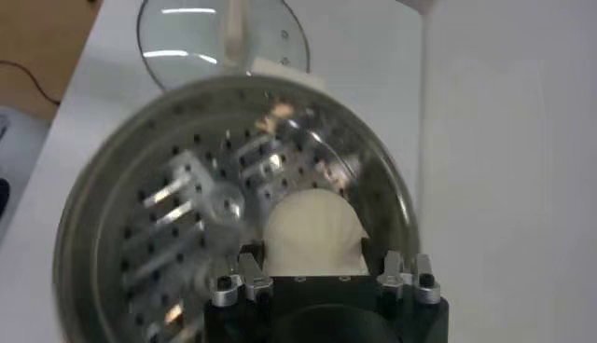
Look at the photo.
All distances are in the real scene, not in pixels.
The spot at pixel (175, 203) lies at a distance from the spot at pixel (520, 226) of about 42.6 cm.
The depth of the spot at pixel (397, 235) is 30.9 cm.
Of the spot at pixel (520, 226) and the spot at pixel (175, 203), the more remote from the camera is the spot at pixel (520, 226).
From the camera's viewpoint, the closer of the spot at pixel (562, 267) and the spot at pixel (355, 314) is the spot at pixel (355, 314).
From the viewpoint of this photo, the spot at pixel (67, 28) is 113.9 cm away.
The depth of the spot at pixel (302, 185) is 33.5 cm.
